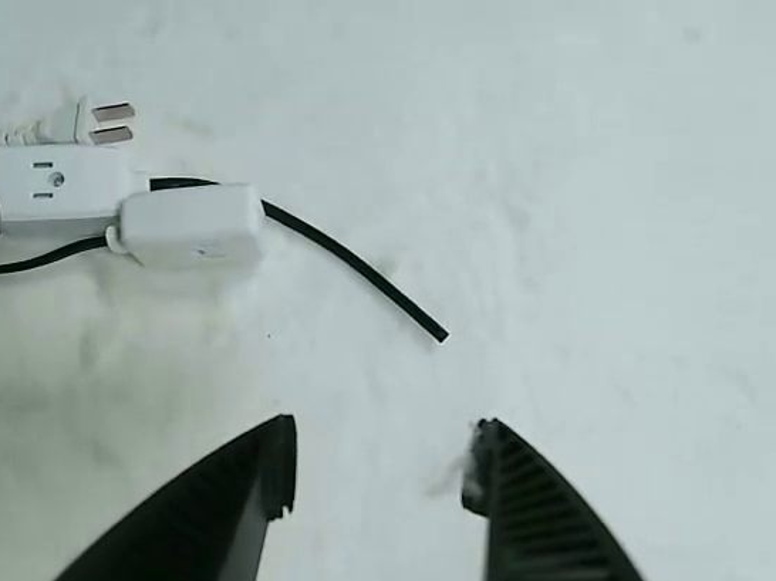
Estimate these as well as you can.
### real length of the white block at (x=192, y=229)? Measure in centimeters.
Probably 5.8 centimeters.

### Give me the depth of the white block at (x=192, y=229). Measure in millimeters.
Approximately 219 millimeters.

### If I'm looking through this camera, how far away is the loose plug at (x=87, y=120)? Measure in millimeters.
About 233 millimeters.

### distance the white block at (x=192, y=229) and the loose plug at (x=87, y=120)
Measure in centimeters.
approx 6.0 centimeters

